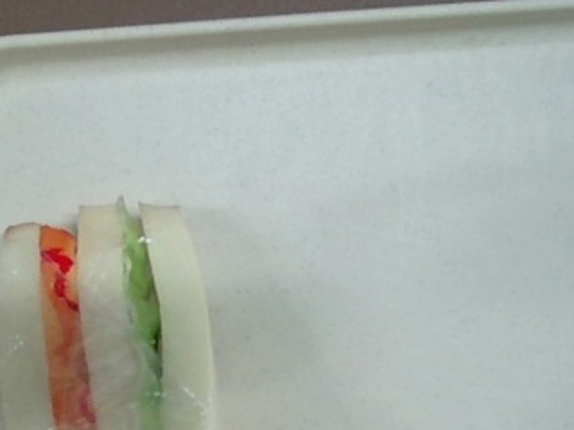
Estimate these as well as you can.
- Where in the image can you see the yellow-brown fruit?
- No yellow-brown fruit in view, so I can't say.
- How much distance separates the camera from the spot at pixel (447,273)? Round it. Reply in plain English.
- Estimated at 21 centimeters.
